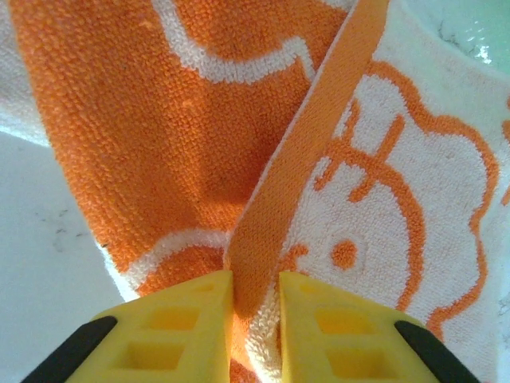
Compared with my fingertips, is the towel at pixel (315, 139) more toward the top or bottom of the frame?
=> The towel at pixel (315, 139) is nearer the top of the frame than the fingertips.
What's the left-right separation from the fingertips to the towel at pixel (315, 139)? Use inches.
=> Probably 0.7in right.
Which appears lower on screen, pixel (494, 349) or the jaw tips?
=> Pixel (494, 349) is lower in the photo.
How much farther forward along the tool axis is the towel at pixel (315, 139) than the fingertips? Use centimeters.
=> It's 2.5cm.
